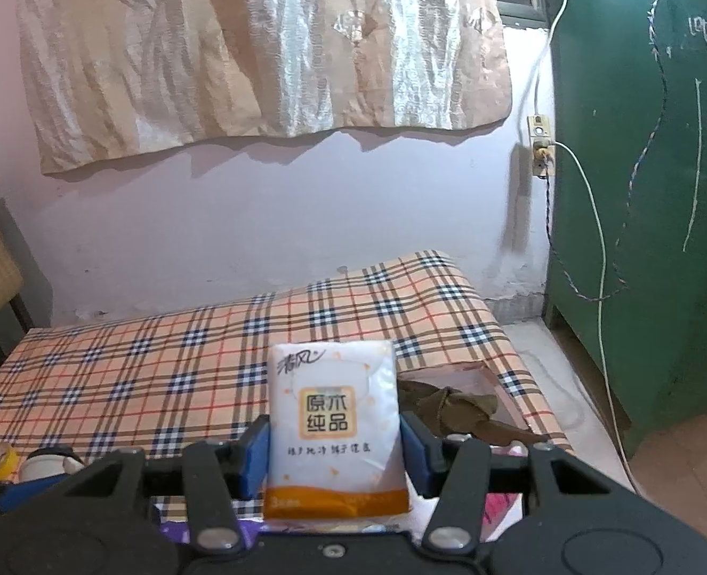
tissue pack position in the image = (x=335, y=423)
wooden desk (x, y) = wooden desk not found
the point at (x=517, y=306) distance from viewpoint (meters) = 1.23
